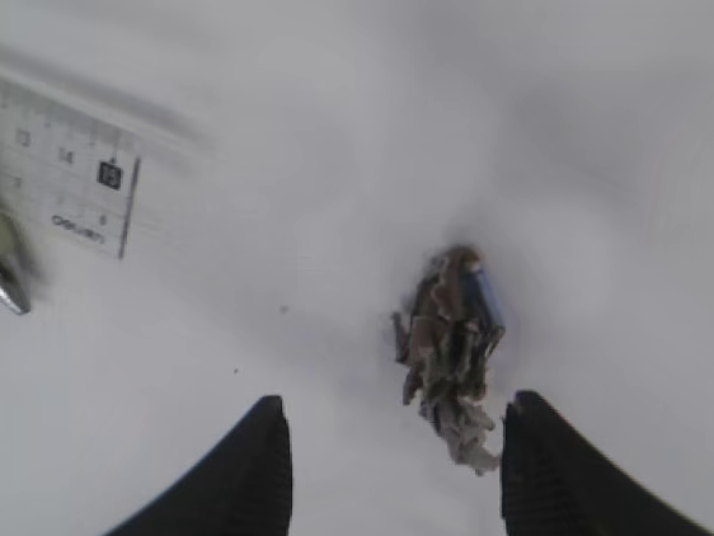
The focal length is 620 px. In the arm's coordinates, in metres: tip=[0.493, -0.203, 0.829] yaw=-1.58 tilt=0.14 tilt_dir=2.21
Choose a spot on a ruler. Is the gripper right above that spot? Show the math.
Ruler: pixel (64, 168)
Going straight down, the gripper lands at: (404, 328)
Error right in the image ≈ -0.071 m
Error up in the image ≈ 0.037 m
Image right, in the arm's axes = (cos(yaw), sin(yaw)) = (cos(-1.58), sin(-1.58)) = (-0.009, -1.000)
Image up, in the arm's axes = (-sin(yaw), cos(yaw)) = (1.000, -0.009)
Move = error right × image right + error up × image up = -0.071 × (-0.009, -1.000) + 0.037 × (1.000, -0.009) = (0.038, 0.071) m
Target = tip + move = (0.493, -0.203) + (0.038, 0.071) = (0.531, -0.132) m
Distance to move = √(0.038² + 0.071²) = 0.081 m
Lined up (within 0.02 m)? 0.081 ≥ 0.02, so no
